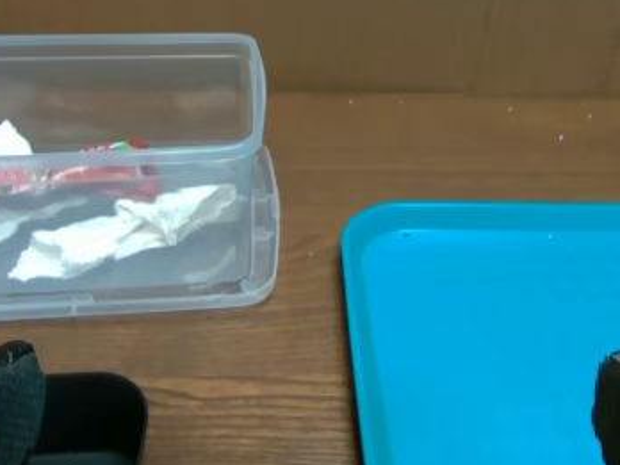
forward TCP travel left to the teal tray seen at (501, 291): 213 mm
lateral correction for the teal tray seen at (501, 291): Right
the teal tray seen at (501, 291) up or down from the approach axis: Down
